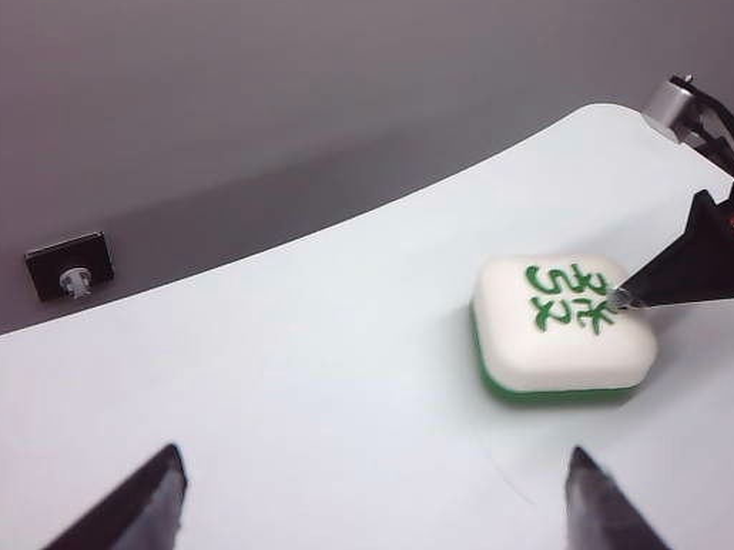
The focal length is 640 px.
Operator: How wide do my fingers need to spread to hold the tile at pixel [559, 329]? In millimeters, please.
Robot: 97mm
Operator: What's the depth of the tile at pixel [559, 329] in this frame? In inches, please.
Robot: Around 14.6in.
